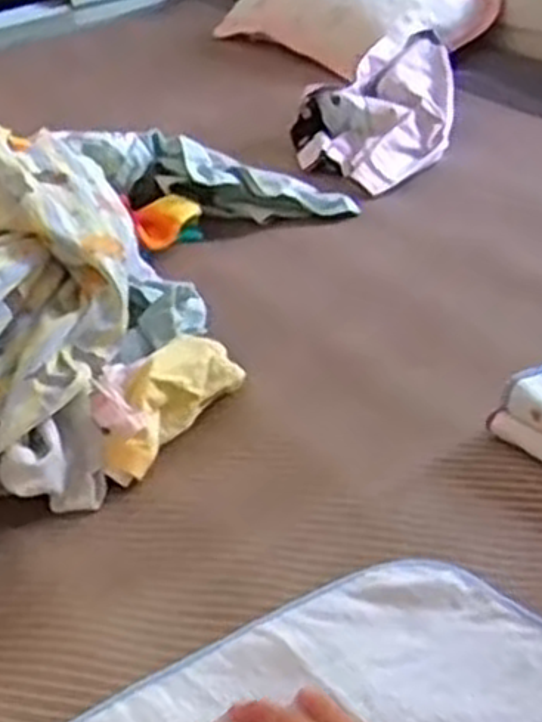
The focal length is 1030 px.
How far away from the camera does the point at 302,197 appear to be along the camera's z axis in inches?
46.10

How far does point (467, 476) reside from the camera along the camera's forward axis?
2.546 ft

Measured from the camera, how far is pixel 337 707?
0.596m

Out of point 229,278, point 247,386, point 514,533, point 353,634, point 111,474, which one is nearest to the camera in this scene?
point 353,634

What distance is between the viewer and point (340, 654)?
0.641 metres

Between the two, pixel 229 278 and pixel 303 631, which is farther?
pixel 229 278

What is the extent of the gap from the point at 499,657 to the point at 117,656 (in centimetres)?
24.4

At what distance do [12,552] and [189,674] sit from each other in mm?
186

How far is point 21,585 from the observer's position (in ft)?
2.369

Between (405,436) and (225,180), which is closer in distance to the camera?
(405,436)

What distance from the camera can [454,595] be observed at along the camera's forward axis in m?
0.670

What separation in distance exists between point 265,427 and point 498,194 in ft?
1.572

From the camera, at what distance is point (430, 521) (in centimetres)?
74.2

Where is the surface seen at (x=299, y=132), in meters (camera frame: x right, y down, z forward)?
(0.037, -0.295, 1.352)

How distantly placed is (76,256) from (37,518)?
21.4 cm

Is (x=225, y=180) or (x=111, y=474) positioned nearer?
(x=111, y=474)

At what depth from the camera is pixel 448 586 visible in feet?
2.217

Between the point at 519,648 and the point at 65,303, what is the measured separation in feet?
1.483

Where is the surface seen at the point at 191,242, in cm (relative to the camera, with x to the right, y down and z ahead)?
(-8.7, -12.9, 114.9)

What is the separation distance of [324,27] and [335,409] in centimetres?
87.9

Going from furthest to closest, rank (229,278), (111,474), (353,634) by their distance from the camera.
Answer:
1. (229,278)
2. (111,474)
3. (353,634)

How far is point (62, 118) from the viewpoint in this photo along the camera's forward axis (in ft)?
5.590

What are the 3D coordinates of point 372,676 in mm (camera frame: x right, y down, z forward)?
(63, 193, 621)
